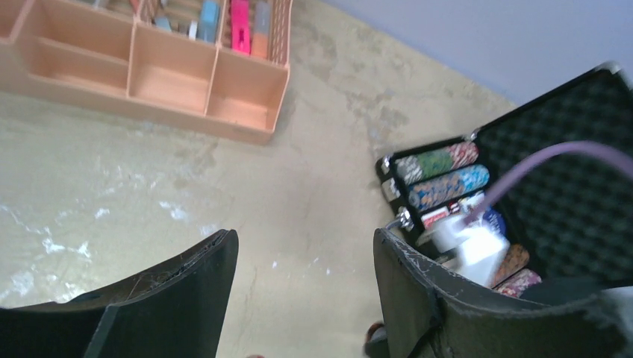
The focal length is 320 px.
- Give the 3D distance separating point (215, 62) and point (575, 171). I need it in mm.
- ~523mm.
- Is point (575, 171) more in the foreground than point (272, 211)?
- Nope.
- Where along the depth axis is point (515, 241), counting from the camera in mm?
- ~523mm.
